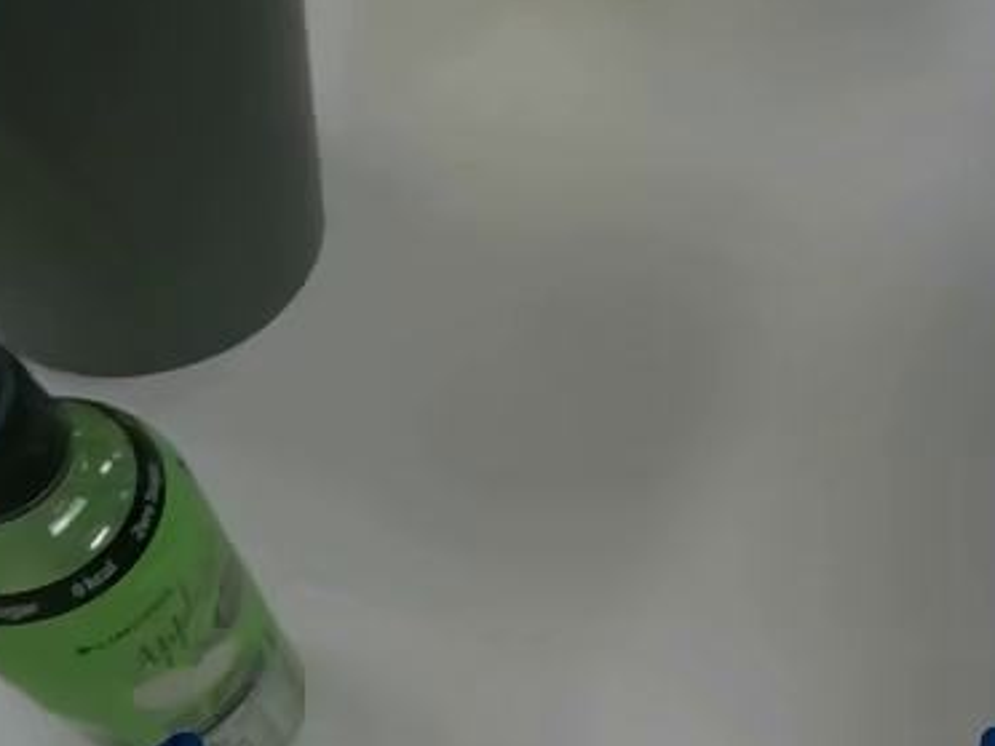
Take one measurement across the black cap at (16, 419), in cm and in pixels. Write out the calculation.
Real size: about 3.0 cm
Endpoints: (16, 359), (16, 512)
Apparent size = 512 - 359 = 153 px
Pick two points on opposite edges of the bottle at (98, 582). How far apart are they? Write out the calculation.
Real size: about 6.4 cm
Endpoints: (27, 693), (179, 457)
Apparent size = sqrt((179 - 27)^2 + (693 - 457)^2) = 281 px
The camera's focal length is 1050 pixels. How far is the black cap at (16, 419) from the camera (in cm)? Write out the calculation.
Distance from the camera = focal length * real size / apparent size = 1050 * 3.0 / 153 = 20.6 cm
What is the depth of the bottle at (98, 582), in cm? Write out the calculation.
Distance from the camera = focal length * real size / apparent size = 1050 * 6.4 / 281 = 23.9 cm
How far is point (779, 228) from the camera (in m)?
0.492
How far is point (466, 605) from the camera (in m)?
0.394
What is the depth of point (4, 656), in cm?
22.4
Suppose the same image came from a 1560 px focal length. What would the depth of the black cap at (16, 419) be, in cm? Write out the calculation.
Distance from the camera = focal length * real size / apparent size = 1560 * 3.0 / 153 = 30.6 cm
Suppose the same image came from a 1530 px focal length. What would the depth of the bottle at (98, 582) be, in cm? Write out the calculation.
Distance from the camera = focal length * real size / apparent size = 1530 * 6.4 / 281 = 34.8 cm
